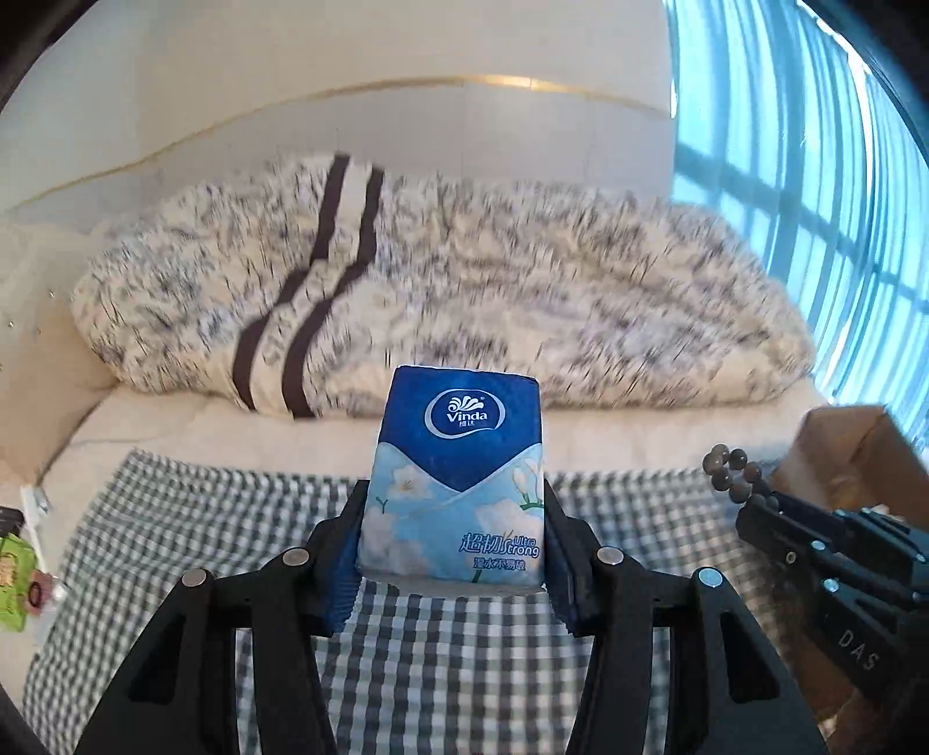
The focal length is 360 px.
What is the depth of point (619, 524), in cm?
30.2
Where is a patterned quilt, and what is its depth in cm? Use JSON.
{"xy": [285, 289], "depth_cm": 55.7}
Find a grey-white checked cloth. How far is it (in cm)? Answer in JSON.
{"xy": [417, 675], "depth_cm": 20.3}
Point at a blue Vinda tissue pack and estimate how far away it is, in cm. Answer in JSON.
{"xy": [453, 507], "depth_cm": 9.4}
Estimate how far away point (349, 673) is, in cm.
19.9
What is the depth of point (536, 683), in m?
0.192
